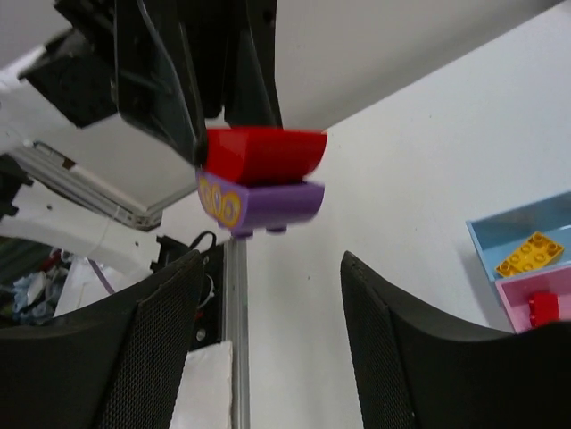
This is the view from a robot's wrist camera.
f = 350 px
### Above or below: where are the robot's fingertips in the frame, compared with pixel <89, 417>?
above

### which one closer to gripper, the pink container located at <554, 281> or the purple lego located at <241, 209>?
purple lego

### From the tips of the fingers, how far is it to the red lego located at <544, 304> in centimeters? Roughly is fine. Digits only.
33

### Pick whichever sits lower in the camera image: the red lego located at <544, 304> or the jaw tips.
the red lego located at <544, 304>

